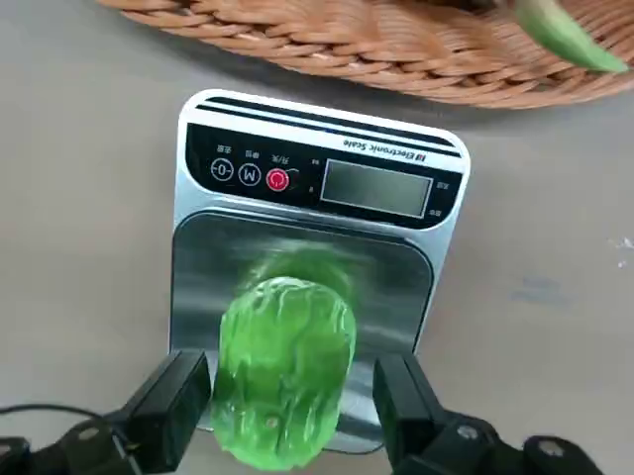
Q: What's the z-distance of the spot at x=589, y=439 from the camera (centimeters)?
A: 26.7 cm.
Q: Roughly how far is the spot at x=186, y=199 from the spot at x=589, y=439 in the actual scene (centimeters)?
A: 31.3 cm.
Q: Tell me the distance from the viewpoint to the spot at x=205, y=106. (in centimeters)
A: 18.8 cm.
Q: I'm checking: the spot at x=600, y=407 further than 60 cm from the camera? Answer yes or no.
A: No.
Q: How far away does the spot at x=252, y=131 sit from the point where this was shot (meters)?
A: 0.189 m.
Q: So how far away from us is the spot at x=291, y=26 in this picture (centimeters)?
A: 13.4 cm.
